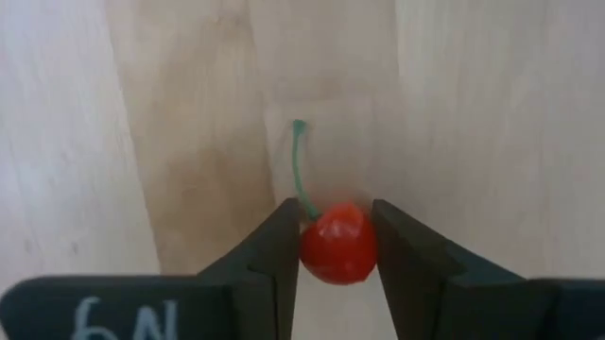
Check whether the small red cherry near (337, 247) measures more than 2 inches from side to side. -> no
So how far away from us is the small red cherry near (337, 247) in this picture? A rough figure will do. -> around 0.09 meters
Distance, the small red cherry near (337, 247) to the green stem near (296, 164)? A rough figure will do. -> around 0.03 meters
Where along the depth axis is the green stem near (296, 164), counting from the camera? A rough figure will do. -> around 0.11 meters
